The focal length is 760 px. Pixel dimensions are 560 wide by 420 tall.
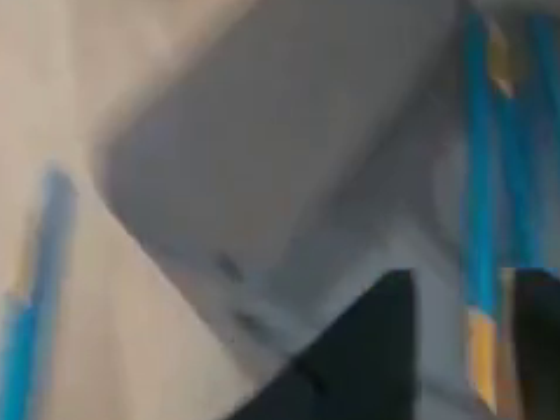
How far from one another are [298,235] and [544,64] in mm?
113

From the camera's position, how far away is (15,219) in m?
0.267

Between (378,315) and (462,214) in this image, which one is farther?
(462,214)

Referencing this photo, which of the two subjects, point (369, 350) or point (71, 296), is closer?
point (369, 350)

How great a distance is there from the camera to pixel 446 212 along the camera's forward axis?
0.778 feet

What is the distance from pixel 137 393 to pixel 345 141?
3.89 inches

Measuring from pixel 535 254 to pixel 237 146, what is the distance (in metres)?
0.096

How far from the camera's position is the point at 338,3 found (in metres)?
0.220

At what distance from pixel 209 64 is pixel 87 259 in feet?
0.315

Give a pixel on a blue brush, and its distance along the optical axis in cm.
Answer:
(476, 188), 23.9 cm

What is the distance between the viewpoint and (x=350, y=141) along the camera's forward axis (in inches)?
9.86

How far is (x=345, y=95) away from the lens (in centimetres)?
23.9

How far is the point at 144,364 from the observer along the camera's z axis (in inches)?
8.86

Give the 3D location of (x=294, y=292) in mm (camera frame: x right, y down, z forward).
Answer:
(5, 24, 227)

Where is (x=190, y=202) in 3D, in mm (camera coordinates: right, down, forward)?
(-21, -2, 186)

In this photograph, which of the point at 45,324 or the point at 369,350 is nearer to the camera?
the point at 369,350

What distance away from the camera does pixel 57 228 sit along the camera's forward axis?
0.856 feet

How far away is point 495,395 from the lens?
7.66 inches
